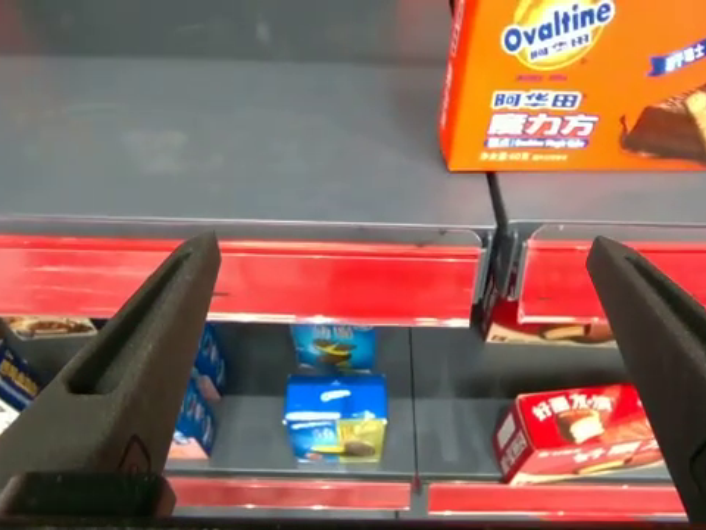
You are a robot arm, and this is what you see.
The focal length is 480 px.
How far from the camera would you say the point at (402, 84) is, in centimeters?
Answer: That's 27.2cm.
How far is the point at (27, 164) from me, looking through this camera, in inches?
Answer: 9.9in from the camera.
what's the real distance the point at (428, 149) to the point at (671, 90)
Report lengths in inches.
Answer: Estimated: 4.1in.
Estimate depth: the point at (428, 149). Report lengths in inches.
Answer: The point at (428, 149) sits about 9.3in away.
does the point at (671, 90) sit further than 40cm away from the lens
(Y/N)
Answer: N
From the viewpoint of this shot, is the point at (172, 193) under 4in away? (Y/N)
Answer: N
